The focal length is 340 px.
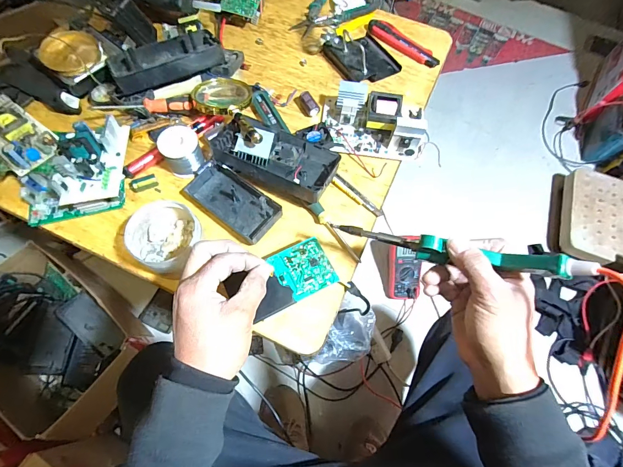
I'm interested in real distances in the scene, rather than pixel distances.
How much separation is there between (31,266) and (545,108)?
175.4 centimetres

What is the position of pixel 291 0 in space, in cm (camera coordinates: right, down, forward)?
(-3.9, -46.2, 66.4)

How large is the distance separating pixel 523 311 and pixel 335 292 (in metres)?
0.204

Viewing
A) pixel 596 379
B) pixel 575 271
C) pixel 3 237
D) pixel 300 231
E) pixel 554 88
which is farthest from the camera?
pixel 554 88

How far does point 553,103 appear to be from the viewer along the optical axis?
4.210 feet

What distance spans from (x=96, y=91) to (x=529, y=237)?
4.076ft

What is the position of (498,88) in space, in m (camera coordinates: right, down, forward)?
(0.740, -0.572, 1.327)

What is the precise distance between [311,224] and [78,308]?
688mm

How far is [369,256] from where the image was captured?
3.302ft

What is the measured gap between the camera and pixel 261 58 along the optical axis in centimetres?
59.8

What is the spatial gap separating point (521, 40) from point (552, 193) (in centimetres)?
72.9

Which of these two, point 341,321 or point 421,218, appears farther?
point 421,218

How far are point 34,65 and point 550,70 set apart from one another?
165.2 cm

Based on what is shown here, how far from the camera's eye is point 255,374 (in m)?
0.867

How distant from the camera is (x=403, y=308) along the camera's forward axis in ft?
3.132

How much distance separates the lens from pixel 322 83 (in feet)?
1.907

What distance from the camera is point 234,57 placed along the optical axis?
56.4 centimetres

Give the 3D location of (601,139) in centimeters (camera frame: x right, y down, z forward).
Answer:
(97.8, -31.9, 113.1)

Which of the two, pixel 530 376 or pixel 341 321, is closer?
pixel 530 376

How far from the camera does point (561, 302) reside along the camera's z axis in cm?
98.4

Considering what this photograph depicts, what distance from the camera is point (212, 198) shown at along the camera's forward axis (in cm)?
47.9

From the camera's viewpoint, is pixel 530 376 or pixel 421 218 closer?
pixel 530 376

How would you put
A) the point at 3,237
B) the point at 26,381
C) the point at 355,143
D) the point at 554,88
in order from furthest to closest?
the point at 554,88 → the point at 3,237 → the point at 26,381 → the point at 355,143
